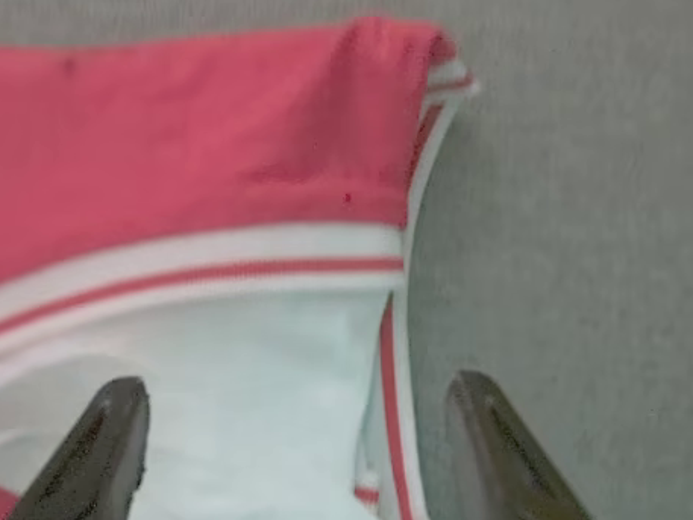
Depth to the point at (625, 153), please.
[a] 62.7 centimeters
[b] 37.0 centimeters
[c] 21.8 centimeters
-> [c] 21.8 centimeters
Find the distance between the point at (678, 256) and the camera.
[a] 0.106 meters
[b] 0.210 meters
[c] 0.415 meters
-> [b] 0.210 meters
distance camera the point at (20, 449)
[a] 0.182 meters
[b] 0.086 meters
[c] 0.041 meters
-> [a] 0.182 meters
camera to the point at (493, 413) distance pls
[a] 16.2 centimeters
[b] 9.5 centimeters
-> [b] 9.5 centimeters
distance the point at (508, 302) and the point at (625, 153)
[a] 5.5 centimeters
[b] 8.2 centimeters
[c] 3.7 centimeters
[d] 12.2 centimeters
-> [a] 5.5 centimeters
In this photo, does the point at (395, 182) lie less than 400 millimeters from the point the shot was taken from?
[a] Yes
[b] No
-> [a] Yes
